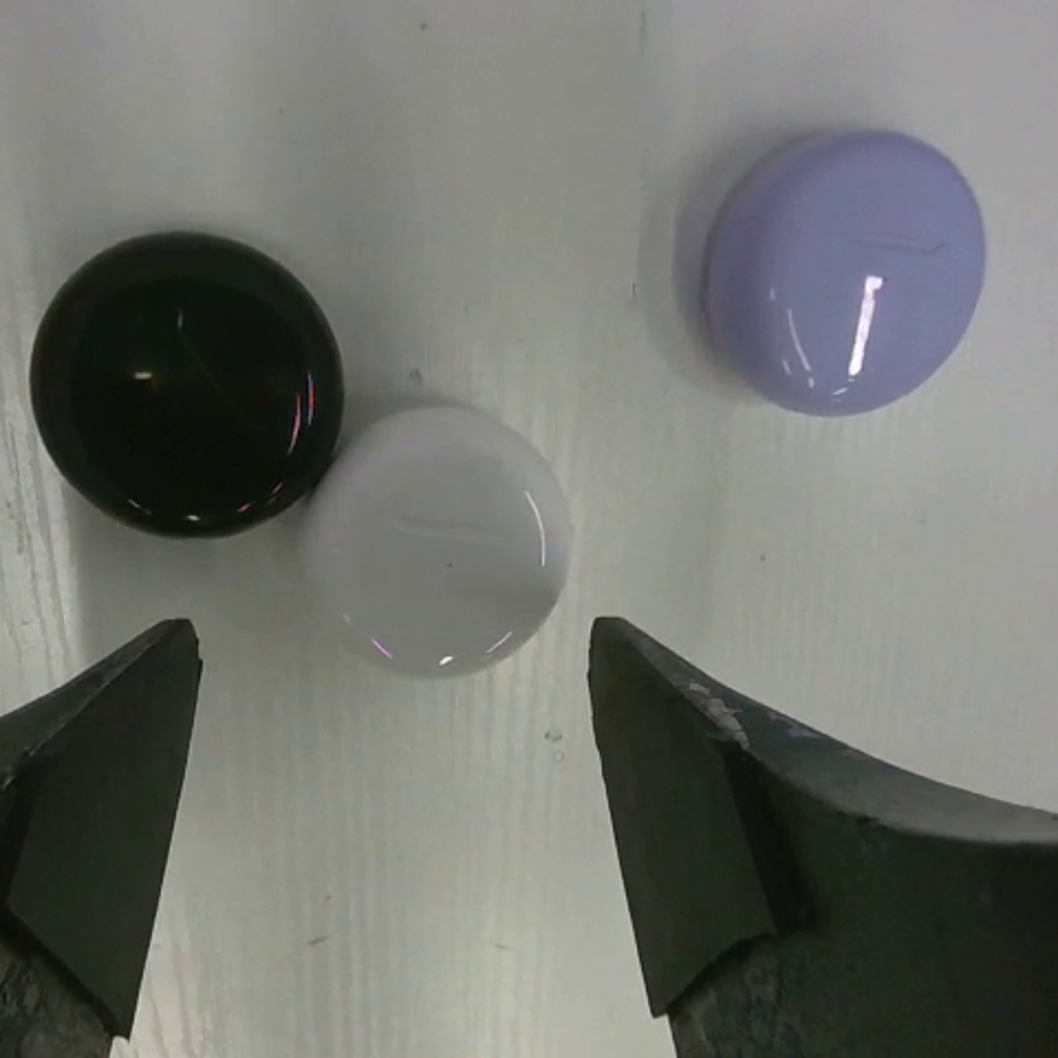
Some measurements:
The camera is separated from the lilac charging case by 145 millimetres.
The breadth of the lilac charging case is about 49 millimetres.
